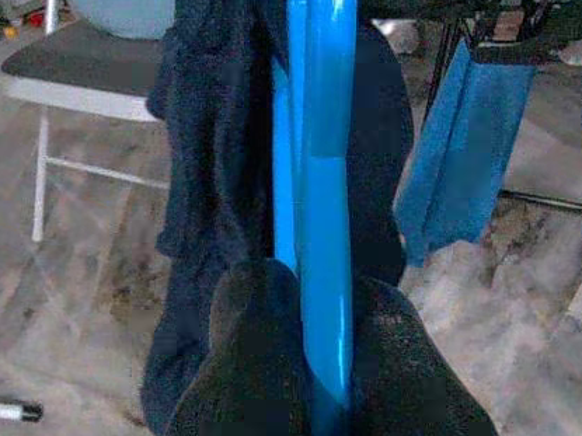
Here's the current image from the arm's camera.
The distance from the camera to the blue bar seen at (321, 195) comes out to 74 mm.
Measured in 3D, the distance from the point at (38, 46) to the blue bar seen at (321, 195) is 1140 mm.
In this image, the depth of the point at (485, 341) is roughly 1087 mm.
In camera coordinates, the point at (79, 279) has a depth of 1152 mm.
In camera coordinates, the point at (98, 18) has a depth of 1099 mm.
The distance from the point at (469, 307) to the point at (35, 219) is 942 mm.
The point at (516, 323) lies at roughly 1121 mm from the camera.
